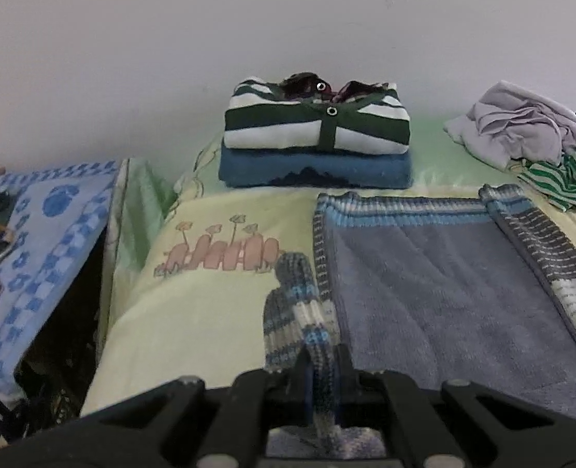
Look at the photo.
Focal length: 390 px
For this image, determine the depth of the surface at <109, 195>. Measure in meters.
0.526

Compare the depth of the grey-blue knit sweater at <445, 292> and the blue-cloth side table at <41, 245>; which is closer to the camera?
grey-blue knit sweater

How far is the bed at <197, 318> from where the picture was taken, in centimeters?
31.2

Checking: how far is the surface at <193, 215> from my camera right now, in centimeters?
43.6

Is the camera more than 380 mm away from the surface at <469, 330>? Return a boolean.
False

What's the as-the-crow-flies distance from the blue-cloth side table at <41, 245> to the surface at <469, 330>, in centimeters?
50.2

